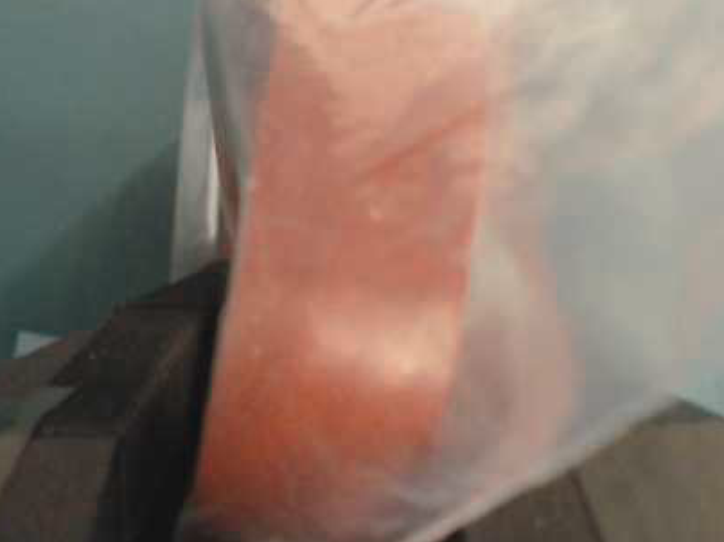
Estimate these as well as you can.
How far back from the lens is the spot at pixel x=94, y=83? I'd estimate 20.9 cm.
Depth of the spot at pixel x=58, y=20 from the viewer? Maybe 21.6 cm.
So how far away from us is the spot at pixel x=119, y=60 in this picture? The camera is 21.3 cm from the spot at pixel x=119, y=60.
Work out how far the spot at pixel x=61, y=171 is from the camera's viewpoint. I'd say 19.9 cm.
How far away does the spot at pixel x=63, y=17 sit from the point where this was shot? Maybe 21.6 cm.
